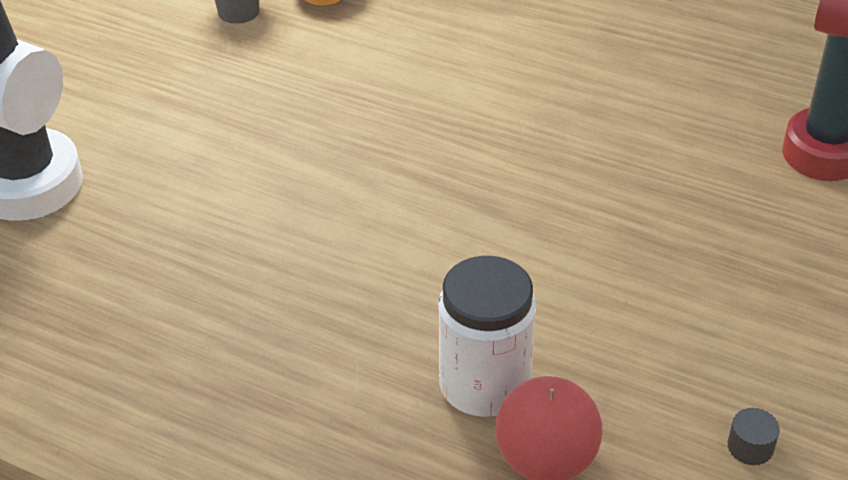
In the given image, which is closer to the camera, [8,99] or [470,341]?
[470,341]

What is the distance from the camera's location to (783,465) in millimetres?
1013

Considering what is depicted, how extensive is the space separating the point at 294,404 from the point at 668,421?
0.982ft

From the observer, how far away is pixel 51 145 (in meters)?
1.241

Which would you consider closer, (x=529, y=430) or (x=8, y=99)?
(x=529, y=430)

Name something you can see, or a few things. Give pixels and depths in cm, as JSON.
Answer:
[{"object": "cap", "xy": [753, 436], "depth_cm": 100.0}]

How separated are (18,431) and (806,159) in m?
0.741

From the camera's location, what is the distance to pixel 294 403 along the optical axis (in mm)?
1062

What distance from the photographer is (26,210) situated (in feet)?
3.958

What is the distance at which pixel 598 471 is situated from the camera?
1011 mm

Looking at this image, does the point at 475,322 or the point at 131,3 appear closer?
the point at 475,322

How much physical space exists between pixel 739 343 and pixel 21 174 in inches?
25.88

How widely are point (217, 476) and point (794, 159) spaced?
616mm

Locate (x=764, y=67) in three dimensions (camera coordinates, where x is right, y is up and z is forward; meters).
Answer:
(0.355, 0.180, 1.370)

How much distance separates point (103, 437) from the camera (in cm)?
104.0

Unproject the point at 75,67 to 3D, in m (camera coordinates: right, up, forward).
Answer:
(-0.367, 0.182, 1.385)

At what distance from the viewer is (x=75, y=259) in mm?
1182

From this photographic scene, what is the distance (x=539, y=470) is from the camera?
3.167ft
